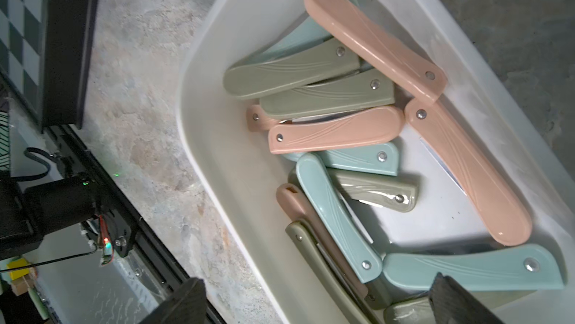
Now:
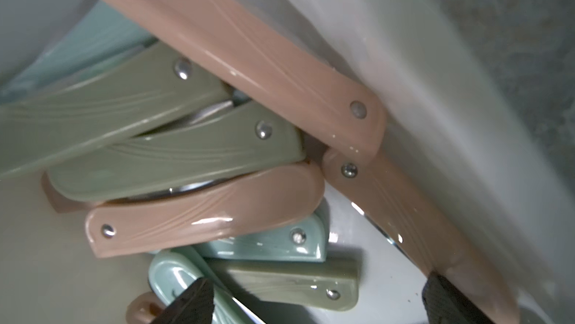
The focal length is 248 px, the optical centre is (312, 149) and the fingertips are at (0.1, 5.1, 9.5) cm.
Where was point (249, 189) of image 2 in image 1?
[361, 118]
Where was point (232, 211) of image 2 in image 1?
[349, 131]
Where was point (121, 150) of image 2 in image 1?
[299, 91]
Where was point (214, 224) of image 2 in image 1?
[336, 138]
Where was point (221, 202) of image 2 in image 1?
[344, 125]
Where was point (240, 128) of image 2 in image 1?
[362, 83]
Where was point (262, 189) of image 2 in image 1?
[368, 119]
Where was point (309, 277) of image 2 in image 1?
[385, 184]
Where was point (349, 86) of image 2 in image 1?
[426, 63]
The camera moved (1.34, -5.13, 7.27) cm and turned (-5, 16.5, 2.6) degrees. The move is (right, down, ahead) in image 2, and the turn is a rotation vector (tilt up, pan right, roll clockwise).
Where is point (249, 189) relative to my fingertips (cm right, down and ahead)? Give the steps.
Match in image 1: (361, 118)
Lens distortion: small
With the camera's turn undone = (361, 118) rotated by (5, -16.5, -2.6) degrees = (287, 96)
Parallax in y = 96 - 189 = -93 px
Pixels from centre = 96 - 149 = -53 px
Depth = (focal length * move down - pixels from centre * move ahead) / parallax = (248 * (-5.13) - (-53) * 7.27) / (-93) = (-1272.24 - (-385.31)) / (-93) = -886.93 / (-93) = 9.5 cm
Right of the camera = (x - centre x) * depth / focal length = (249 - 312) * 9.5 / 248 = -2.4 cm
Down from the camera = (y - centre y) * depth / focal length = (189 - 149) * 9.5 / 248 = 1.5 cm
Offset = (right, down, depth) - fingertips = (-2.4, 1.5, 9.5) - (0.1, 5.1, 9.5) = (-2.5, -3.6, 0.0) cm
Between the fingers? no
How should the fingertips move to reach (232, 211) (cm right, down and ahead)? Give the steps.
Match in image 1: (349, 131)
Lens distortion: small
With the camera's turn undone = (349, 131) rotated by (5, -16.5, -2.6) degrees = (276, 109)
Parallax in y = 109 - 211 = -102 px
Pixels from centre = 109 - 149 = -40 px
Depth = (focal length * move down - pixels from centre * move ahead) / parallax = (248 * (-5.13) - (-40) * 7.27) / (-102) = (-1272.24 - (-290.8)) / (-102) = -981.44 / (-102) = 9.6 cm
Right of the camera: about -3.1 cm
Down from the camera: about 2.2 cm
Offset = (right, down, depth) - fingertips = (-3.1, 2.2, 9.6) - (0.1, 5.1, 9.5) = (-3.2, -2.9, 0.1) cm
Between the fingers? no
